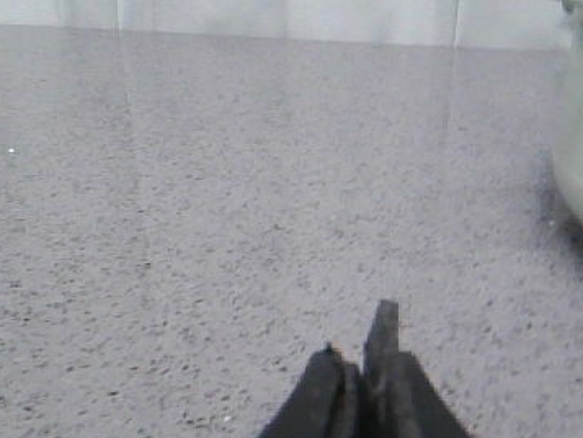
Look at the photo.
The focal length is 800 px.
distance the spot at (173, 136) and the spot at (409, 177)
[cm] Measured in 3D, the distance from the spot at (173, 136) to the spot at (409, 177) is 15.3 cm.
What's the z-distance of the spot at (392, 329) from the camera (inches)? The depth of the spot at (392, 329) is 5.3 in.
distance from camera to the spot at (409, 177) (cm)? Seen from the camera, the spot at (409, 177) lies at a depth of 44.0 cm.
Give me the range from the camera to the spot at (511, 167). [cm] The camera sees the spot at (511, 167) at a depth of 45.7 cm.
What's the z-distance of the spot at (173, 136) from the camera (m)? Looking through the camera, the spot at (173, 136) is about 0.503 m away.
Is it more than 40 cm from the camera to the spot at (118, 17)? Yes.
